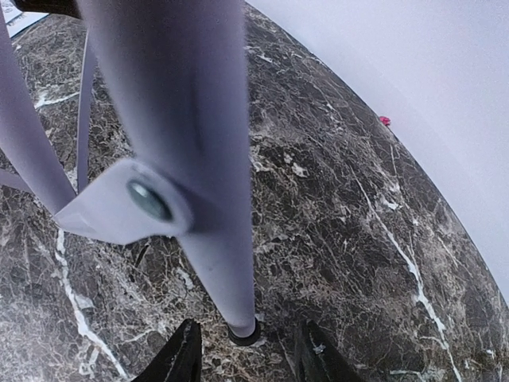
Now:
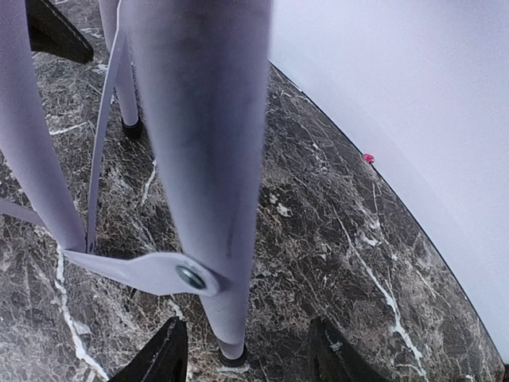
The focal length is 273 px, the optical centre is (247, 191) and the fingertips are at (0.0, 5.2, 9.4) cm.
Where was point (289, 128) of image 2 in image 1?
[302, 88]
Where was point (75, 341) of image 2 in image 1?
[77, 316]
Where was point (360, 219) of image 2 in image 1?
[379, 181]
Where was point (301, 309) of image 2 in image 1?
[320, 275]
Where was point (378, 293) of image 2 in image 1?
[401, 259]
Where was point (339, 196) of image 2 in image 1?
[357, 157]
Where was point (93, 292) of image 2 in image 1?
[95, 262]
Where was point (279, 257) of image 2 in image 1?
[296, 219]
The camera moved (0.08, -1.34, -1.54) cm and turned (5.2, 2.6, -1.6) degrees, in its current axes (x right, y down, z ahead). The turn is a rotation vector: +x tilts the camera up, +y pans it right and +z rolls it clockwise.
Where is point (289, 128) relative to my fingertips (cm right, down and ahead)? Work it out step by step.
In image 1: (302, 88)
Lens distortion: too large to triangulate
Depth by eye ~ 32.0 cm
Right of the camera ~ 5.2 cm
Down from the camera ~ -7.6 cm
Offset = (right, down, depth) - fingertips = (5.2, -7.6, 32.0) - (0.0, 5.2, 9.4) = (5.2, -12.8, 22.6) cm
Between the fingers? no
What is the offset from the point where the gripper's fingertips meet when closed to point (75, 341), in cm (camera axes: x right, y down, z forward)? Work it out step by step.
In image 1: (77, 316)
Lens distortion: too large to triangulate
Depth by eye ~ 13.6 cm
Right of the camera ~ -11.3 cm
Down from the camera ~ 9.8 cm
Offset = (right, down, depth) - fingertips = (-11.3, 9.8, 13.6) - (0.0, 5.2, 9.4) = (-11.3, 4.6, 4.2) cm
Between the fingers? no
